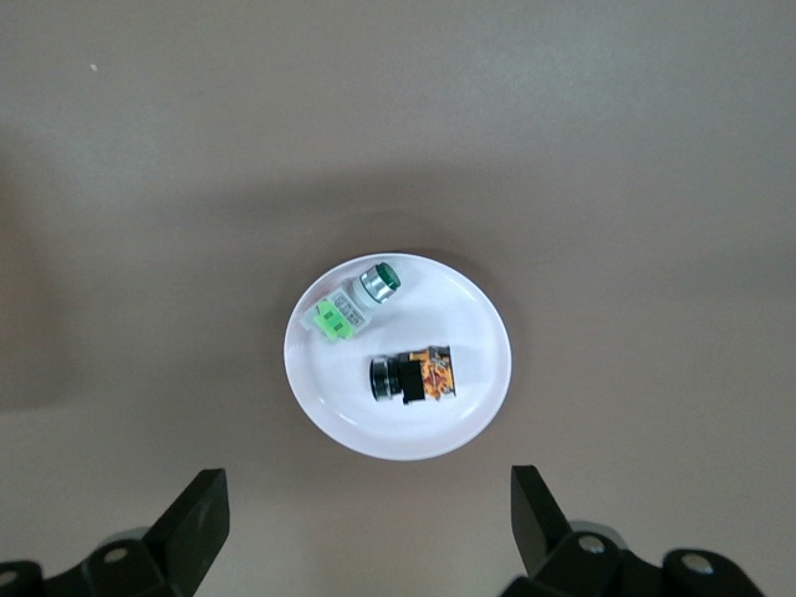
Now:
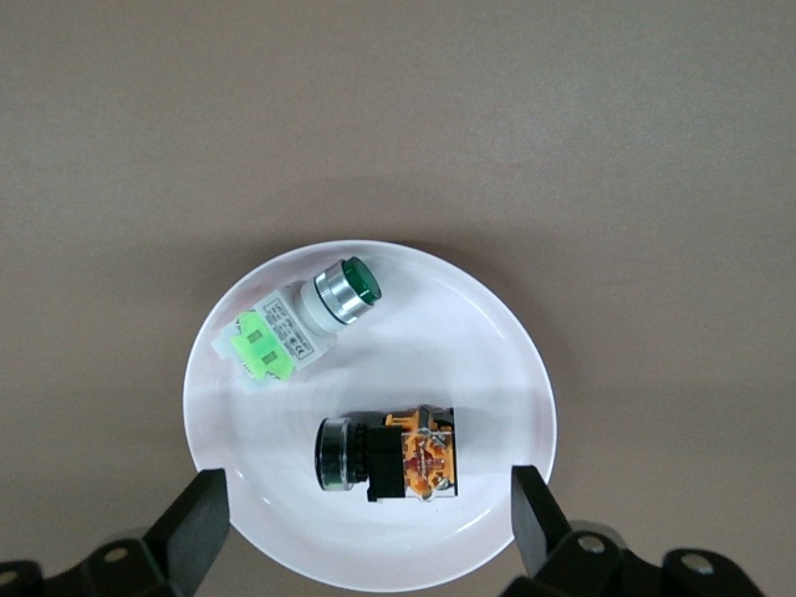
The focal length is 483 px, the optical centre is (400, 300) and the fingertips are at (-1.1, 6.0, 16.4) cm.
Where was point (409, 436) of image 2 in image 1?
[424, 364]
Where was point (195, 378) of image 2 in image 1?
[290, 343]
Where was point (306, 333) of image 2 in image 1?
[359, 311]
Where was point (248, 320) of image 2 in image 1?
[323, 306]
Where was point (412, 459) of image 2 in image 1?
[427, 377]
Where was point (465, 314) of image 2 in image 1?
[453, 290]
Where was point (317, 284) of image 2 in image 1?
[363, 280]
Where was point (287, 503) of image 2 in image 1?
[354, 414]
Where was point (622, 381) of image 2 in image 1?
[549, 322]
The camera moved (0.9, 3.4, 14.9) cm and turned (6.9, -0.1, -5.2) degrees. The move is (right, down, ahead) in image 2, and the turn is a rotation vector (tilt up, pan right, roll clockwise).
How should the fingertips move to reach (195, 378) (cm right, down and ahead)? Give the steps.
Match in image 1: (290, 343)
Lens distortion: small
With the camera's turn undone = (290, 343) rotated by (-6.9, 0.1, 5.2) degrees = (283, 392)
Parallax in x = 283 − 195 = 88 px
Pixels from centre = 283 − 400 = -117 px
Depth = (focal length × move right − pixels from centre × move ahead) ÷ parallax = (483 × 0.9 − (-117) × 14.9) ÷ 88 = (434.7 − (-1743.3)) ÷ 88 = 2178 ÷ 88 = 24.8 cm
Right of the camera = (x − centre x) × depth ÷ focal length = (195 − 400) × 24.8 ÷ 483 = -10.5 cm
Down from the camera = (y − centre y) × depth ÷ focal length = (378 − 300) × 24.8 ÷ 483 = 4.0 cm
Offset = (right, down, depth) − fingertips = (-10.5, 4.0, 24.8) − (-1.1, 6.0, 16.4) = (-9.4, -2.0, 8.4) cm
Between the fingers? no
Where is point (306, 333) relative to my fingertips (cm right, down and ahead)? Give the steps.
Match in image 1: (359, 311)
Lens distortion: small
With the camera's turn undone = (359, 311) rotated by (-6.9, 0.1, 5.2) degrees = (356, 366)
Parallax in x = 356 − 306 = 50 px
Pixels from centre = 356 − 400 = -44 px
Depth = (focal length × move right − pixels from centre × move ahead) ÷ parallax = (483 × 0.9 − (-44) × 14.9) ÷ 50 = (434.7 − (-655.6)) ÷ 50 = 1090.3 ÷ 50 = 21.8 cm
Right of the camera = (x − centre x) × depth ÷ focal length = (306 − 400) × 21.8 ÷ 483 = -4.2 cm
Down from the camera = (y − centre y) × depth ÷ focal length = (333 − 300) × 21.8 ÷ 483 = 1.5 cm
Offset = (right, down, depth) − fingertips = (-4.2, 1.5, 21.8) − (-1.1, 6.0, 16.4) = (-3.1, -4.5, 5.4) cm
Between the fingers? no
